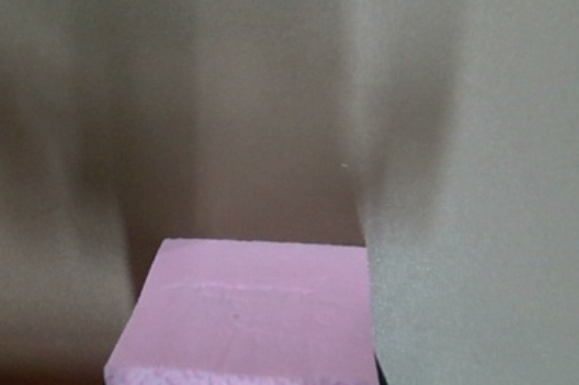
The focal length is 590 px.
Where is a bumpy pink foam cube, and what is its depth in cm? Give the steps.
Location: (242, 379)
Endpoints: (106, 383), (377, 383)
Size in pixels = 377 - 106 = 271 px
Physical size ≈ 5.4 cm
Distance from the camera = focal length * physical size / size in pixels = 590 * 5.4 / 271 = 11.8 cm
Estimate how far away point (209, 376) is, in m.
0.116
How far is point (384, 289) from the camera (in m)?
0.178
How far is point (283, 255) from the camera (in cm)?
16.1
